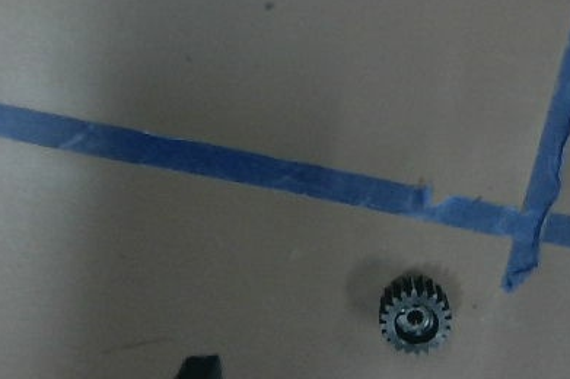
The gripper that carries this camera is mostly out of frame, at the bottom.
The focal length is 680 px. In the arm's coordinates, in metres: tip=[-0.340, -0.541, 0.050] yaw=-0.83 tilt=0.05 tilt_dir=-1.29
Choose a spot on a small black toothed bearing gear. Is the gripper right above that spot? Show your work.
Small black toothed bearing gear: pixel (414, 303)
Going straight down, the gripper lands at: (408, 300)
Gap right in the image ≈ 0.002 m
Gap up in the image ≈ -0.002 m
Image right, in the arm's axes = (cos(yaw), sin(yaw)) = (cos(-0.83), sin(-0.83)) = (0.675, -0.738)
Image up, in the arm's axes = (-sin(yaw), cos(yaw)) = (0.738, 0.675)
Move = gap right × image right + gap up × image up = 0.002 × (0.675, -0.738) + (-0.002) × (0.738, 0.675) = (0.000, -0.003) m
Goal = tip + move = (-0.340, -0.541) + (0.000, -0.003) = (-0.340, -0.544) m
Length of the move = √(0.000² + (-0.003)²) = 0.003 m
Lined up (within 0.02 m)? 0.003 < 0.02, so yes
